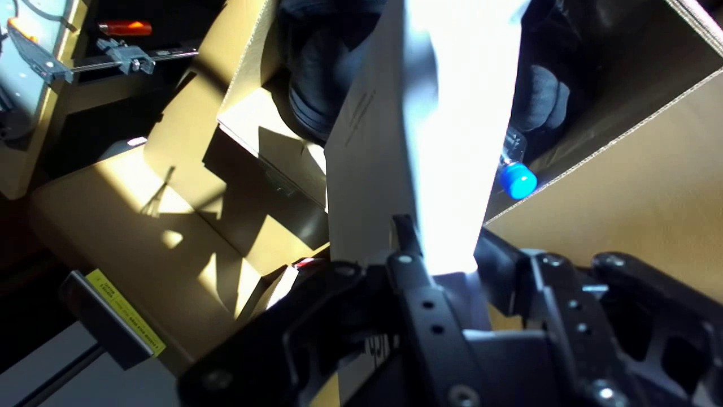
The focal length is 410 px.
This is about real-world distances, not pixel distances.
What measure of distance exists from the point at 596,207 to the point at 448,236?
0.338 metres

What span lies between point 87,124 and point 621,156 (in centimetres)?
106.4

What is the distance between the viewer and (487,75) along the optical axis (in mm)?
138

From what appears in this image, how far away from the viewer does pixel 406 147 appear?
0.504 ft

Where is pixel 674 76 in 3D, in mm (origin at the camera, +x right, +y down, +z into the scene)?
(241, -100, 322)

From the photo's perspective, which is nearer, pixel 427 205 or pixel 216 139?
pixel 427 205

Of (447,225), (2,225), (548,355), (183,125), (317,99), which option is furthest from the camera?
(2,225)

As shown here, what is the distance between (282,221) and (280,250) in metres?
0.094

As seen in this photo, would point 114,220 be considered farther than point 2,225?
No

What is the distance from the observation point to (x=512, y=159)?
43.2cm

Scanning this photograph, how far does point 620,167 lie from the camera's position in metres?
0.393

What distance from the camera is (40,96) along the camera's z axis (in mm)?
587

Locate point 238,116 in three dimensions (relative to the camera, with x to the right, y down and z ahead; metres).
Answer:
(-0.160, -0.112, 0.526)

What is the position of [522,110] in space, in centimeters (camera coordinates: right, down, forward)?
(15.7, -9.3, 41.1)

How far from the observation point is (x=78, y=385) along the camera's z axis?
1.731 metres

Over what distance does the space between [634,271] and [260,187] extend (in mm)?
812

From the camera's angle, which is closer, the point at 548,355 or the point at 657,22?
the point at 548,355

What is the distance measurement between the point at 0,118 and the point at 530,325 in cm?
81.7

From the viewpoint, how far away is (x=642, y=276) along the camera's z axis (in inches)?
4.50

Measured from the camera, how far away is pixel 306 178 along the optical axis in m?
0.543

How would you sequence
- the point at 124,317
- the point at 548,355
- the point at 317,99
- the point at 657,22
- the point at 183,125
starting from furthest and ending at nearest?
the point at 183,125 → the point at 124,317 → the point at 317,99 → the point at 657,22 → the point at 548,355

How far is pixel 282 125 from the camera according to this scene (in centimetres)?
55.8

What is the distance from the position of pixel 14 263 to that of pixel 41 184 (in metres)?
1.587
